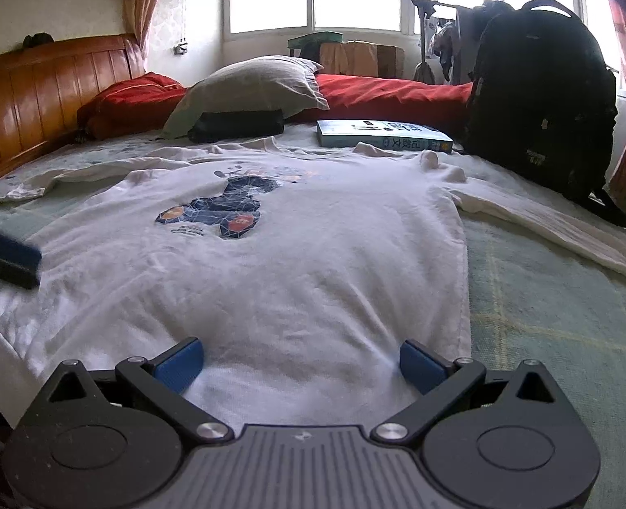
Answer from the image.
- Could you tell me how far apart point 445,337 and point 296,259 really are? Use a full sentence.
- Going straight from point 445,337 to point 296,259 covers 4.2 inches.
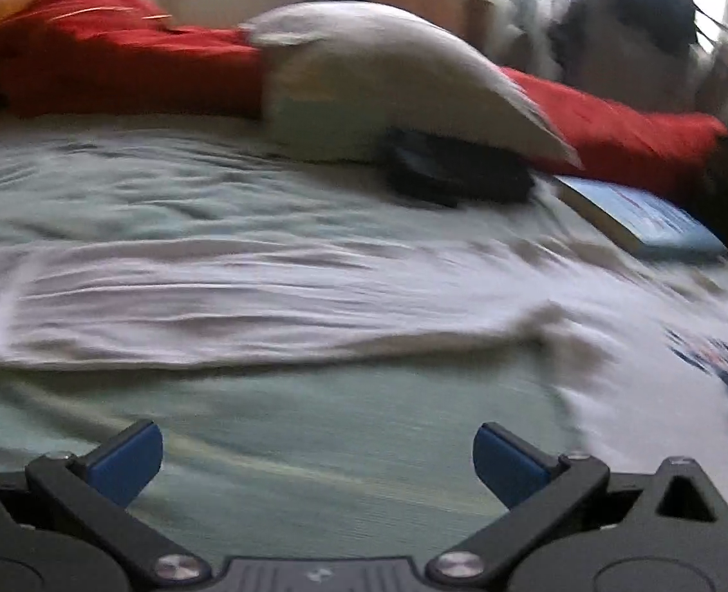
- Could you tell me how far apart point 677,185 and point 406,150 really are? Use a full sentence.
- Going straight from point 677,185 to point 406,150 covers 24.2 inches.
